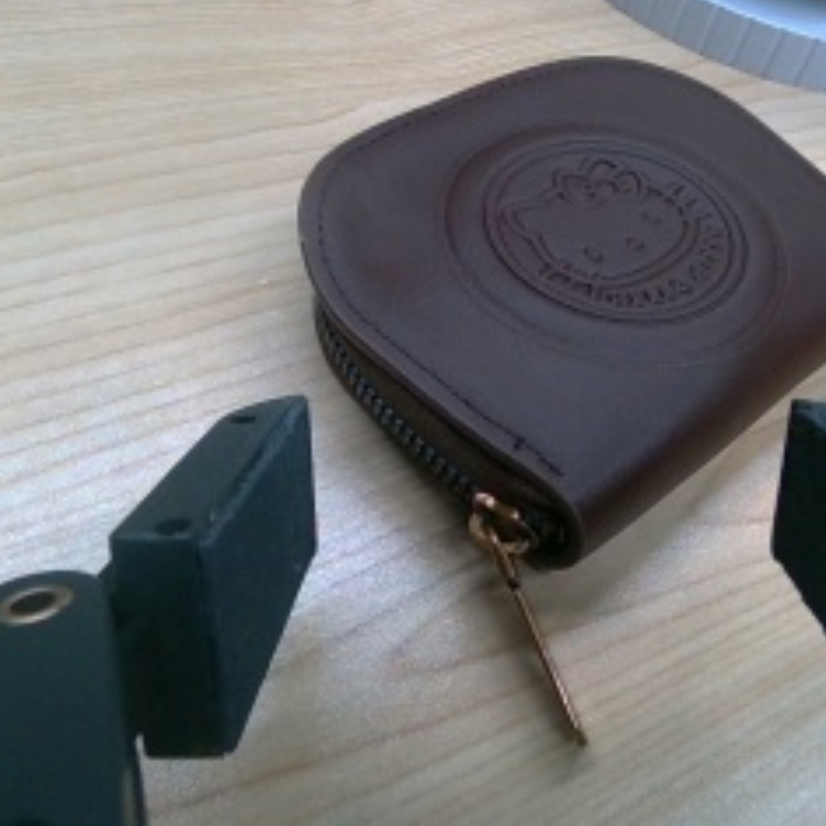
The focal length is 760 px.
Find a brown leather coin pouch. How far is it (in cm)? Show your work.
Location: (593, 264)
Edges: (445, 100), (724, 441)
Size in pixels = √((724 − 445)² + (441 − 100)²) = 441 px
Real size ≈ 8.3 cm
Depth = focal length × real size / size in pixels = 760 × 8.3 / 441 = 14.3 cm
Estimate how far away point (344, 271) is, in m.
0.124
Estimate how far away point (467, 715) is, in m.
0.113
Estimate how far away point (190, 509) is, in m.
0.070
